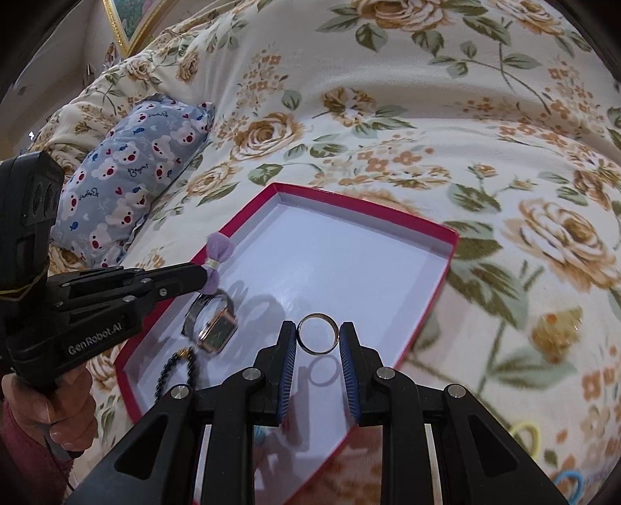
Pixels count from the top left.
Query: Am I right that the surface at (437, 122) is closer to the camera than the surface at (337, 406), or not?
Result: No
Query: What's the camera depth reading for the surface at (379, 421)? No need to be exact. Reply in plain English.
Result: It's about 64 mm away.
Query: how far away is the surface at (125, 217) from the camera in this shot
No need to be exact. Reply in plain English.
Result: It's roughly 408 mm from the lens.
Query: Under 90 mm from the camera, the surface at (329, 269)?
Result: No
Query: Determine whether the surface at (352, 316) or the surface at (221, 183) is closer to the camera. Reply in plain English.
Result: Going with the surface at (352, 316).
Query: How far does the surface at (329, 269) sit from the surface at (221, 183)? No need to be exact. Reply in plain English.
Result: Somewhere around 330 mm.
Query: I need the actual distance from the surface at (352, 316) to the surface at (337, 406), not the on-screen one. No need to be exact. Reply in plain English.
Result: Just about 64 mm.
